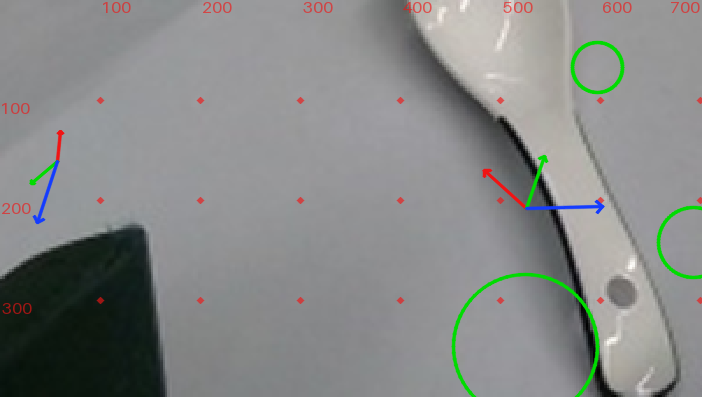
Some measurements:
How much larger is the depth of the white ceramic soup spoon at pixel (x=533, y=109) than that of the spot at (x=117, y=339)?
The gap is 10.6 cm.
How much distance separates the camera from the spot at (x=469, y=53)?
19.8 cm, roughly.
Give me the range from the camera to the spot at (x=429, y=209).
Looks like 18.0 cm.
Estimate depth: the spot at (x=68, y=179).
It's about 18.3 cm away.
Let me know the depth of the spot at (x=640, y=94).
Roughly 20.5 cm from the viewpoint.
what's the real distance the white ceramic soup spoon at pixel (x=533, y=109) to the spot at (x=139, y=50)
Somewhere around 9.9 cm.
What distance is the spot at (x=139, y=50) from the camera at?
Estimated at 21.1 cm.
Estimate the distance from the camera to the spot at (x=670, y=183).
Looks like 18.6 cm.
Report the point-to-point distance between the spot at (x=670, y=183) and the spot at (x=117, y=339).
Straight line: 14.6 cm.
